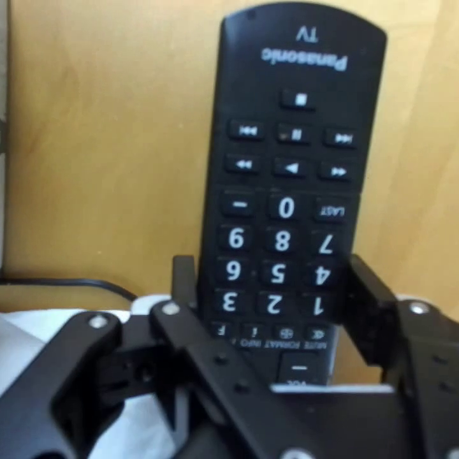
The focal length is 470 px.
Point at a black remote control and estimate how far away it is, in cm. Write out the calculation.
Pixel: (302, 51)
Endpoints: (207, 179), (358, 203)
Apparent span = √((358 − 207)² + (203 − 179)²) = 153 px
Real span ≈ 5.0 cm
Distance from the camera = focal length × real span ÷ apparent span = 470 × 5.0 ÷ 153 = 15.4 cm
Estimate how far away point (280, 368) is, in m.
0.16
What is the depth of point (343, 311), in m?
0.16
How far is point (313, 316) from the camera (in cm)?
15.7
